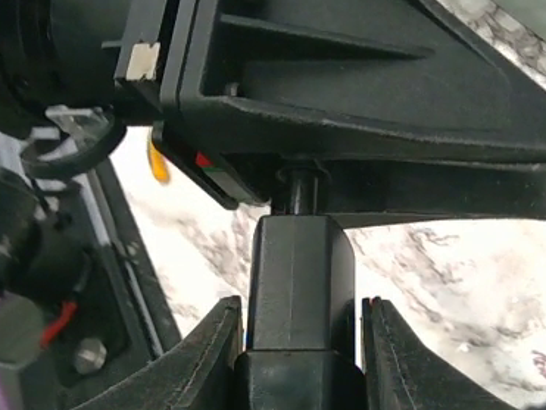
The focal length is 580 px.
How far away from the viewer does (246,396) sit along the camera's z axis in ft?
0.360

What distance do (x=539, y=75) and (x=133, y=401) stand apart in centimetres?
41.3

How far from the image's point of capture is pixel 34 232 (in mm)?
473

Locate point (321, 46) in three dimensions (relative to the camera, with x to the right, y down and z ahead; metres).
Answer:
(0.011, -0.036, 0.133)

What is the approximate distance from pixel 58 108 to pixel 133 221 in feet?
1.202

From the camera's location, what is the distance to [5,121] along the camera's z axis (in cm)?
19.9

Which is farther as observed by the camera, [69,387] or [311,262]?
[69,387]

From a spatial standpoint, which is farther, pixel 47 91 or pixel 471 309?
pixel 471 309

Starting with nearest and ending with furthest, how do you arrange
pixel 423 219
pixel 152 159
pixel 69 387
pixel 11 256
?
pixel 423 219 < pixel 11 256 < pixel 69 387 < pixel 152 159

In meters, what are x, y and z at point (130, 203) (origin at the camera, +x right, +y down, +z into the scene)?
(-0.131, -0.001, 0.556)

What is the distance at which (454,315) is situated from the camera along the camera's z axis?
1.198ft

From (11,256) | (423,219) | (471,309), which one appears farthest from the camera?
(11,256)

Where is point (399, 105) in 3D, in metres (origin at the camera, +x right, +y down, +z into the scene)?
(0.028, -0.022, 0.128)

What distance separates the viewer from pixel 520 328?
34.1cm

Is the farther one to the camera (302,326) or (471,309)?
(471,309)

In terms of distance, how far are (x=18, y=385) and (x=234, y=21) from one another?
0.482 m

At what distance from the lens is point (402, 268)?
39.7 cm

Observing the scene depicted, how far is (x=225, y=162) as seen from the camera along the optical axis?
14.7cm

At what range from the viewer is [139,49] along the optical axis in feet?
0.442

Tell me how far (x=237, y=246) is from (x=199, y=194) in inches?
2.81

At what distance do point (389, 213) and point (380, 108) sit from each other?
4.3cm

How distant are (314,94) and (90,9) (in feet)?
0.236

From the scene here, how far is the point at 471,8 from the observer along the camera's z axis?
46.9 centimetres
